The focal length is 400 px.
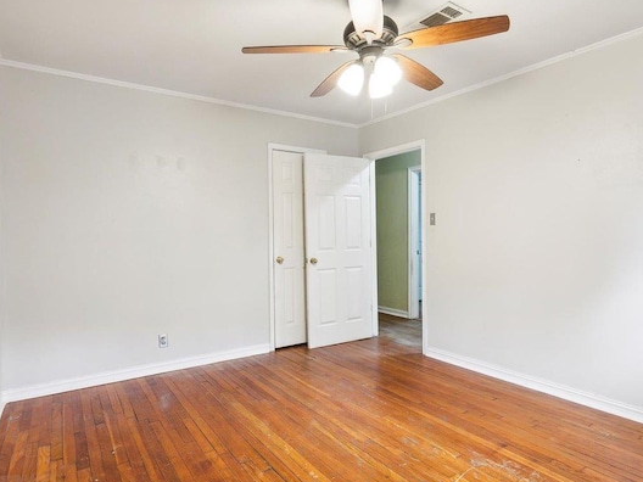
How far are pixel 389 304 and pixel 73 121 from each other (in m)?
4.48

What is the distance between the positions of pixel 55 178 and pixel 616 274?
13.5 ft

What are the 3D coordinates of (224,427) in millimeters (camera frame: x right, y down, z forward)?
(-611, 1184, 2558)

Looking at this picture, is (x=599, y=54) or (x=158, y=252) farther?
(x=158, y=252)

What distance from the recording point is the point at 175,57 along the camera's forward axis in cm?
294

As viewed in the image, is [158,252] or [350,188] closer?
[158,252]

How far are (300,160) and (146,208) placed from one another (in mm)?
1668

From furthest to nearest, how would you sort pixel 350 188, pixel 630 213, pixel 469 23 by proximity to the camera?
pixel 350 188 → pixel 630 213 → pixel 469 23

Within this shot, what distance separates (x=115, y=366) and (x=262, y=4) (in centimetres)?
298

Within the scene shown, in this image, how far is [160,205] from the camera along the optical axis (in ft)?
11.8

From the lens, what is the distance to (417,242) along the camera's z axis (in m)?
5.73

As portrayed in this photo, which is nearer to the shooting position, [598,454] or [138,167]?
[598,454]

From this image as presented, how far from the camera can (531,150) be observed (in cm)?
310

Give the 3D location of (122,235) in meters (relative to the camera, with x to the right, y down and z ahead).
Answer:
(-1.68, -0.05, 3.43)

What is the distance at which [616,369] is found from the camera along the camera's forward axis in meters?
2.63

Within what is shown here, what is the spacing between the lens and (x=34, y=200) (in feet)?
10.2

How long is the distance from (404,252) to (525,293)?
260 centimetres

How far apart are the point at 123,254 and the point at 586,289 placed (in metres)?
3.60

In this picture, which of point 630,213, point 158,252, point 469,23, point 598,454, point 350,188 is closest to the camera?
point 469,23

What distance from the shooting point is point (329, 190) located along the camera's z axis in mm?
4404

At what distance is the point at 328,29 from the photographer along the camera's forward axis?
2514mm

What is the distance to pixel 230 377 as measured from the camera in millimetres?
3437

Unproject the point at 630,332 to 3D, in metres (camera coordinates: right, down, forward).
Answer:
(2.02, 0.60, 2.57)
